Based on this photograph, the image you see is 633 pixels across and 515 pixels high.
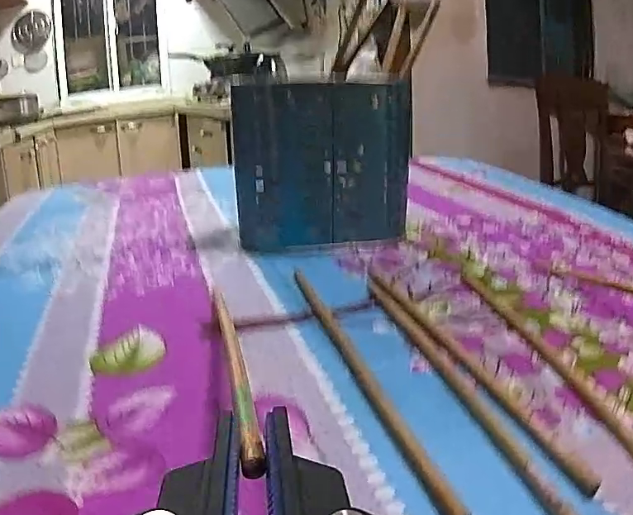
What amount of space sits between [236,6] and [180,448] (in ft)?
9.683

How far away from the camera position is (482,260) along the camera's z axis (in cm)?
40.4

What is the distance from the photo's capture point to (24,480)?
16.6cm

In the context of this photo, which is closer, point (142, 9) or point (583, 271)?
point (583, 271)

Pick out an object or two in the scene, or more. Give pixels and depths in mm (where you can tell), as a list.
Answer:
- brown stick [240, 383]
- cloth [50, 355]: 260 mm
- blue slotted holder [319, 165]: 400 mm

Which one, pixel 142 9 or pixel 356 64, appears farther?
pixel 142 9

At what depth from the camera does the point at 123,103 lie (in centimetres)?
313.4

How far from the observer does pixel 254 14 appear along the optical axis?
258.7cm

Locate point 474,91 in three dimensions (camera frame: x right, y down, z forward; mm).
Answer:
(604, -622, 1781)

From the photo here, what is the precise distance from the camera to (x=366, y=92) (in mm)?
387

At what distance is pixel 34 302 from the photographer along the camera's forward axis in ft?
1.075

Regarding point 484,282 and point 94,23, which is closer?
point 484,282

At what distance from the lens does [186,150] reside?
2821 mm

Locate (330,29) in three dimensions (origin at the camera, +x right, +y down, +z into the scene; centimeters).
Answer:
(8.5, -102.2, 212.6)

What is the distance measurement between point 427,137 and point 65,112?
2.350m

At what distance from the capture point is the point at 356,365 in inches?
10.01

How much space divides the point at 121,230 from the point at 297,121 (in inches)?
8.89
